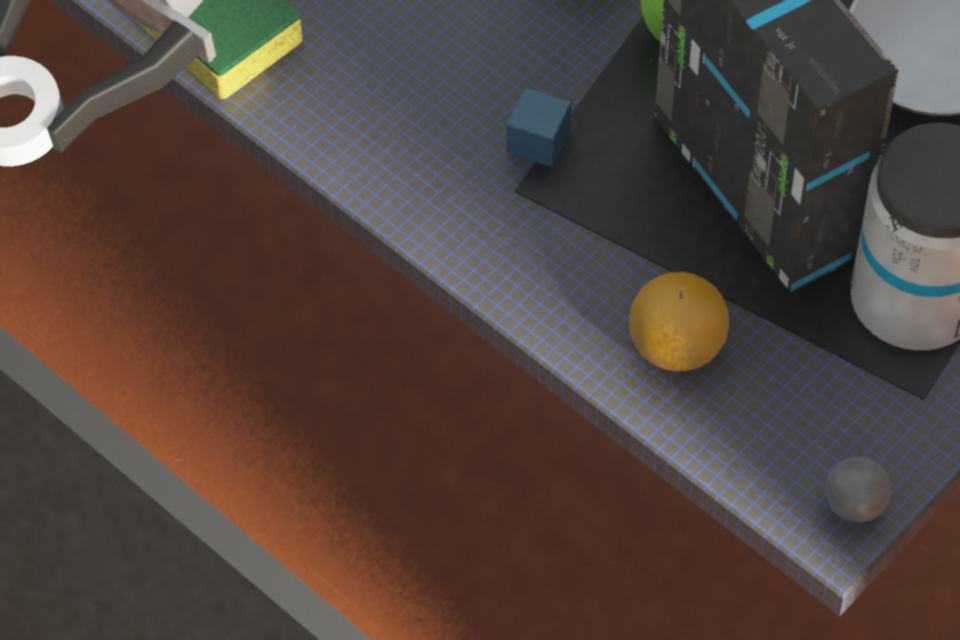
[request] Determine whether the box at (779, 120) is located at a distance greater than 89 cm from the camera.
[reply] yep
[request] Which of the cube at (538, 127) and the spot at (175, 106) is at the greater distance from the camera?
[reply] the spot at (175, 106)
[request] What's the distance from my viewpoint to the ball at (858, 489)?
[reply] 186 cm
